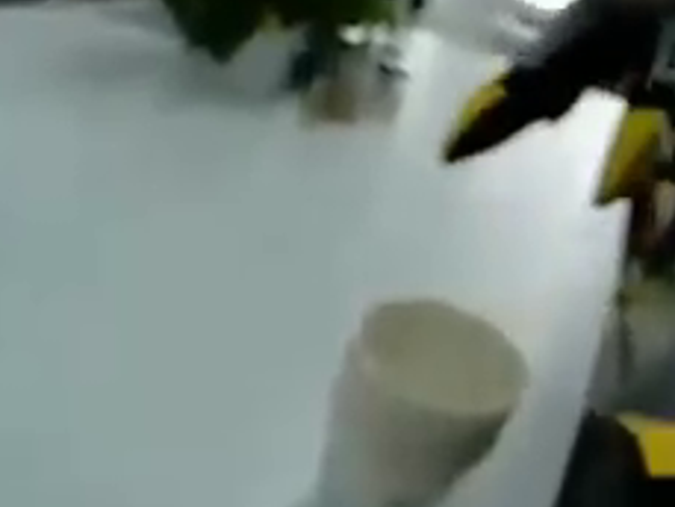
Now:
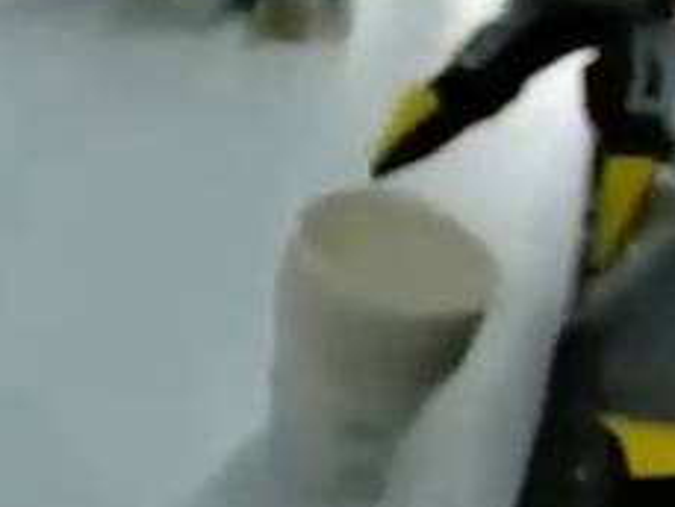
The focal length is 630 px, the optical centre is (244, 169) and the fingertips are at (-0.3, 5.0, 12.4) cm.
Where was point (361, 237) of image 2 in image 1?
[413, 346]
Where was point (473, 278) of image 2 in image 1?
[507, 384]
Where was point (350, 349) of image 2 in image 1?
[396, 441]
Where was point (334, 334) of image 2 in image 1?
[384, 429]
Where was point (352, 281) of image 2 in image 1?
[403, 385]
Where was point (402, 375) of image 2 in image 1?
[439, 461]
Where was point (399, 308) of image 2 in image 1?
[443, 408]
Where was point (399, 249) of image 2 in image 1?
[446, 357]
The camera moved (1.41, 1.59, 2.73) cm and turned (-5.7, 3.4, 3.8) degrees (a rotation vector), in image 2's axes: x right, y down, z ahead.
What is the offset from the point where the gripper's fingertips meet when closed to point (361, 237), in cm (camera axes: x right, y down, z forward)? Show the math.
In image 1: (413, 346)
Lens distortion: too large to triangulate
Depth by eye ~ 22.1 cm
Right of the camera = (x - centre x) * depth / focal length = (361 - 244) * 22.1 / 630 = 4.1 cm
Down from the camera = (y - centre y) * depth / focal length = (237 - 169) * 22.1 / 630 = 2.4 cm
From the fingertips = (right, down, depth) - fingertips = (4.1, 2.4, 22.1) - (-0.3, 5.0, 12.4) = (4.4, -2.6, 9.7) cm
If I closed now, would that point be between the fingertips? no
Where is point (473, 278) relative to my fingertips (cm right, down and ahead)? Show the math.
In image 1: (507, 384)
Lens distortion: too large to triangulate
Depth by eye ~ 20.2 cm
Right of the camera ~ 7.8 cm
Down from the camera ~ 3.7 cm
From the fingertips = (right, down, depth) - fingertips = (7.8, 3.7, 20.2) - (-0.3, 5.0, 12.4) = (8.1, -1.3, 7.8) cm
If I closed now, would that point be between the fingertips? no
